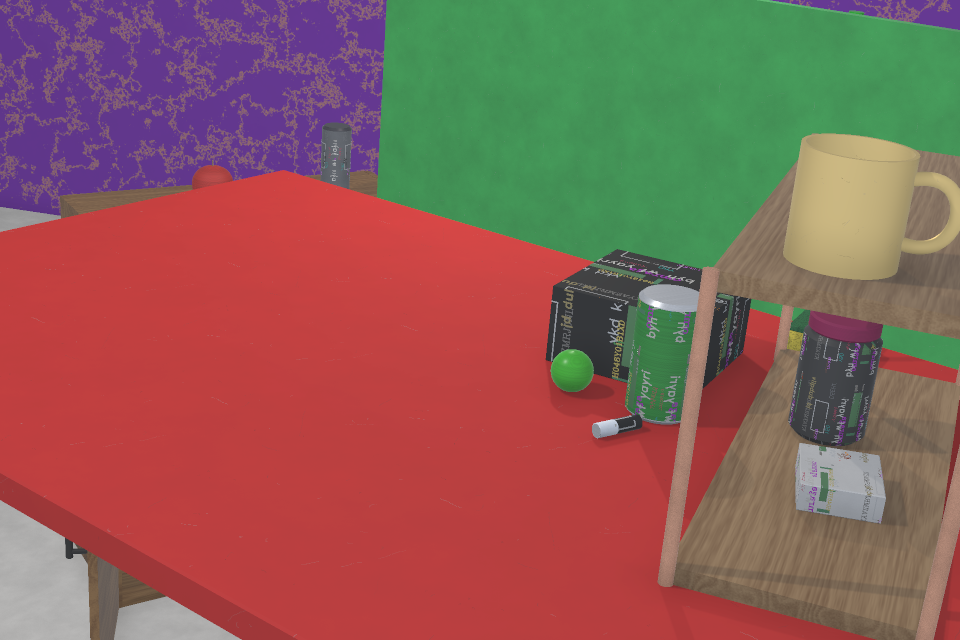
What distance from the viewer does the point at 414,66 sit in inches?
84.04

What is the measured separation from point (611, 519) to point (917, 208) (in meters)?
0.367

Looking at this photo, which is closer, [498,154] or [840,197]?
[840,197]

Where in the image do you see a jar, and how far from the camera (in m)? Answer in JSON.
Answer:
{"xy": [835, 379], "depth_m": 1.196}

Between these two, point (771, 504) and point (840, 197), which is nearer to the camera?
point (840, 197)

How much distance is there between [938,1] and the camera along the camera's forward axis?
361.0 centimetres

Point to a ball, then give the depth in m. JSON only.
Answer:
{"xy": [572, 370], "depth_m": 1.307}

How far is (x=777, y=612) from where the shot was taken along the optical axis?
3.225 feet

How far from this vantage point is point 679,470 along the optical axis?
97.0 centimetres

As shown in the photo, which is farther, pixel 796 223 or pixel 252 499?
pixel 252 499

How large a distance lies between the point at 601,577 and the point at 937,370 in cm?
62.8

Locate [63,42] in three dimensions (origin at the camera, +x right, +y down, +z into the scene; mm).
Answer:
(-1322, -881, 4226)

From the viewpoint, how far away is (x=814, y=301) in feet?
2.954

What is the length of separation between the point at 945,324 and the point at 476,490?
422 mm

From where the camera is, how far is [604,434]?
123.3cm

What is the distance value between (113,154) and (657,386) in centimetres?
339.9

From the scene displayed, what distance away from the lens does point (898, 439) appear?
1249mm

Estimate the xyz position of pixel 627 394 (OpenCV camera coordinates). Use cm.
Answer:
(14.3, 7.2, 129.3)

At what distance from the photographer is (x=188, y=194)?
6.150 feet
